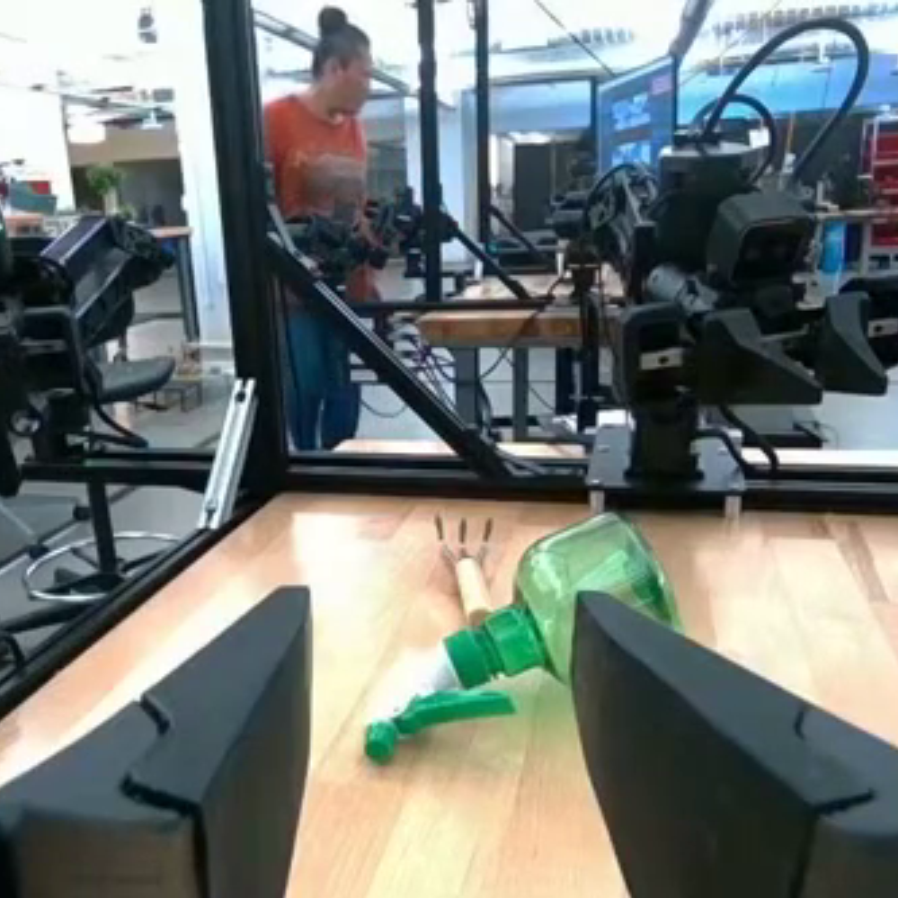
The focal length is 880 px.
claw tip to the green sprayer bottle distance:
357 mm
